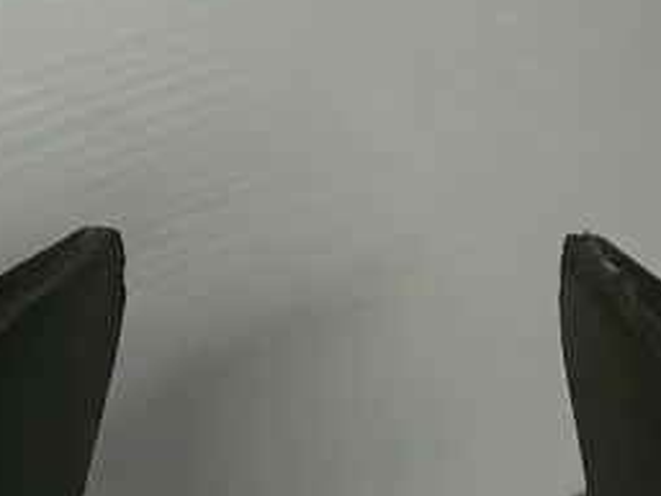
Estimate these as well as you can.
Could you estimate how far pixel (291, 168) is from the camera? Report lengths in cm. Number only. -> 27.0
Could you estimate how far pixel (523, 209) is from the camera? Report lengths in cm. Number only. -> 30.0
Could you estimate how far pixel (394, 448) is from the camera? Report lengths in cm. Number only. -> 29.9
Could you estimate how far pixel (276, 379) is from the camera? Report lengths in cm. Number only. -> 28.1
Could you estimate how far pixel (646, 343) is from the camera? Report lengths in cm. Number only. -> 10.1
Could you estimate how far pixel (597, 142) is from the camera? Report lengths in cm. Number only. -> 30.5
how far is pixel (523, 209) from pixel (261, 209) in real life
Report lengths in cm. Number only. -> 8.2
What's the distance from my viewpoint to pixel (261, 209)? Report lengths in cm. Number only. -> 26.9
